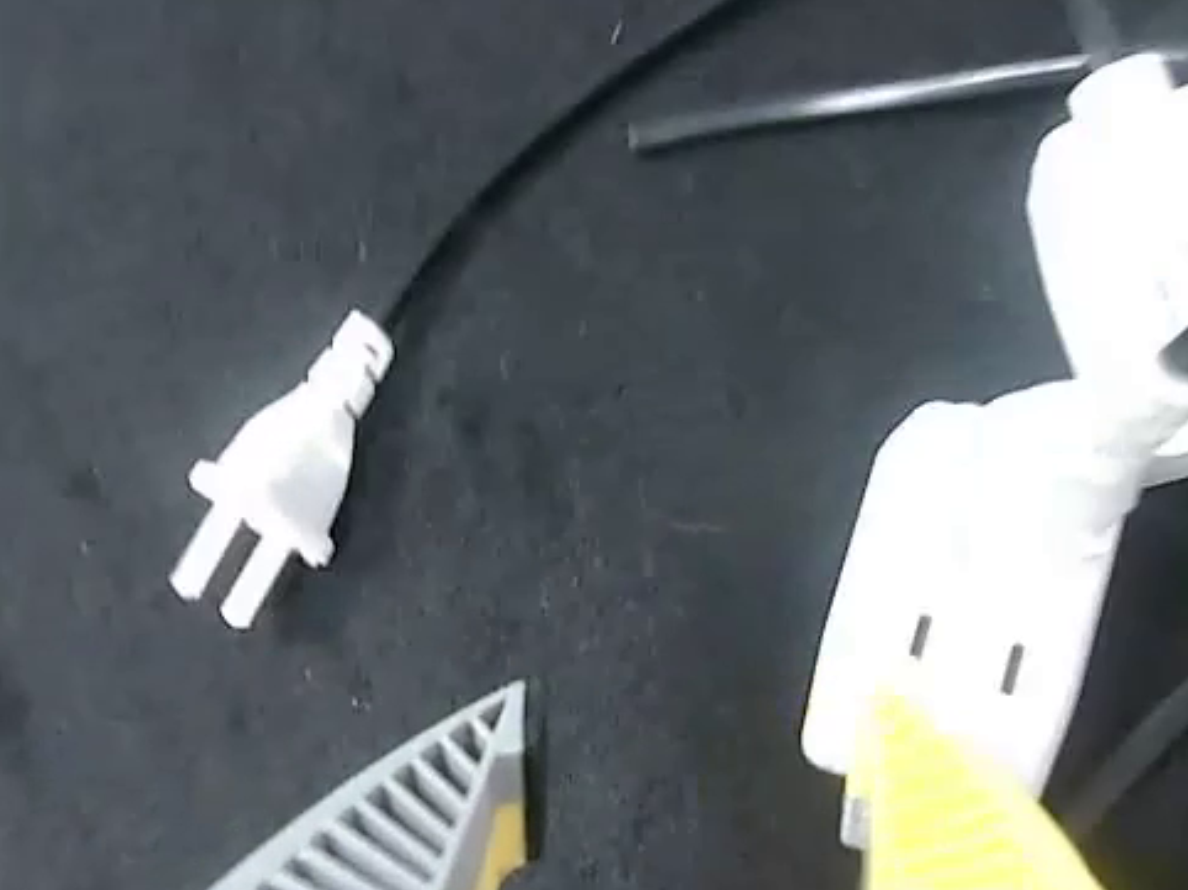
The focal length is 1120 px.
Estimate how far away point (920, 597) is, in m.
0.146
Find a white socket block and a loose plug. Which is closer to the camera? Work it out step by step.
White socket block: pixel (964, 587), depth ≈ 14.4 cm
Loose plug: pixel (277, 474), depth ≈ 17.2 cm
Compare the depths: 14.4 < 17.2
Closer to the camera: white socket block
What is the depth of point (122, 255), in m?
0.201
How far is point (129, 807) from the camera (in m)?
0.180
